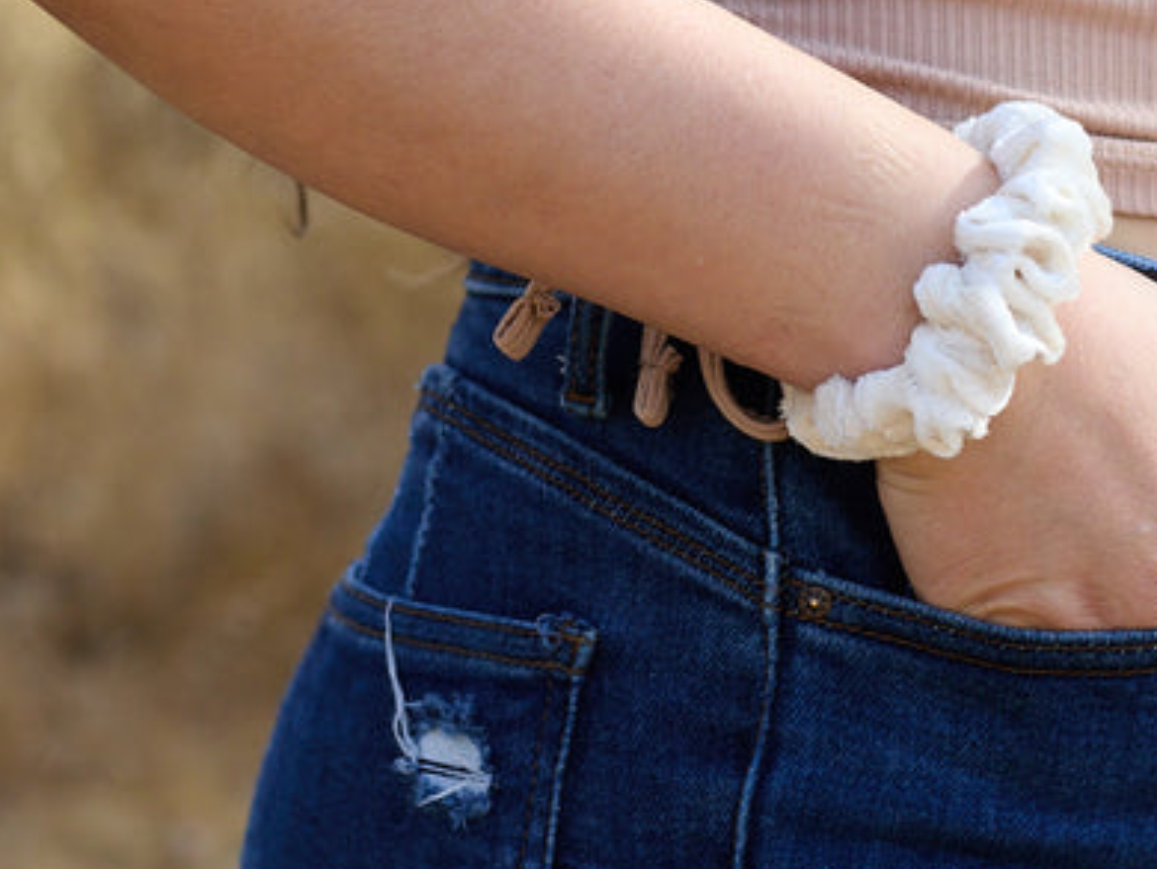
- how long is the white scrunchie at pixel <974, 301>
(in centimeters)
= 9.0
